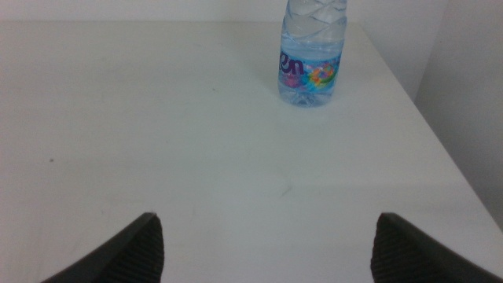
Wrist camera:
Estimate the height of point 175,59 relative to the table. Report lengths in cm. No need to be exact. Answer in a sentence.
Relative to the table, the height of point 175,59 is 0 centimetres.
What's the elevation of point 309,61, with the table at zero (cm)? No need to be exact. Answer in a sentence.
Relative to the table, the height of point 309,61 is 6 centimetres.
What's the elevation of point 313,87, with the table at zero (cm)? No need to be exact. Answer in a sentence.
Point 313,87 is 3 centimetres above the table.
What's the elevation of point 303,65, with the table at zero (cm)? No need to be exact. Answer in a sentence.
Measured up from the table, point 303,65 is at 6 centimetres.
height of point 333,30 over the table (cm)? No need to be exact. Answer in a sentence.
Relative to the table, the height of point 333,30 is 9 centimetres.
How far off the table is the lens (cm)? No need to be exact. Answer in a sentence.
The lens's height over the table is 22 centimetres.
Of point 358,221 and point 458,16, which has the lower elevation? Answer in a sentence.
Of point 358,221 and point 458,16, point 358,221 is lower.
